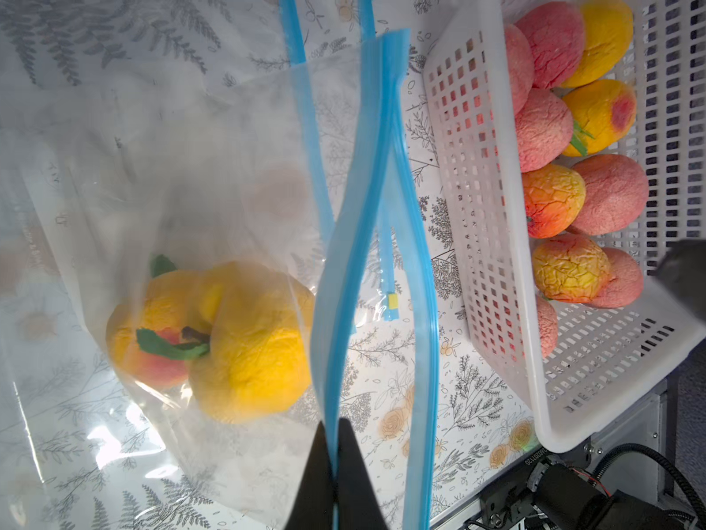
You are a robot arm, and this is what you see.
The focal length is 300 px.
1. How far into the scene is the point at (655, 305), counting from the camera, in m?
0.349 meters, roughly.
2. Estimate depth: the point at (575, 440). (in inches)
Somewhere near 9.9 inches.
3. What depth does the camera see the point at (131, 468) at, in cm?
I'd estimate 21.1 centimeters.
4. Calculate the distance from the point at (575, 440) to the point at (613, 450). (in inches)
They're about 14.4 inches apart.
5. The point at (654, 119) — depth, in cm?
The depth is 31.0 centimeters.
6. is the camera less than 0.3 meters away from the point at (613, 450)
No.
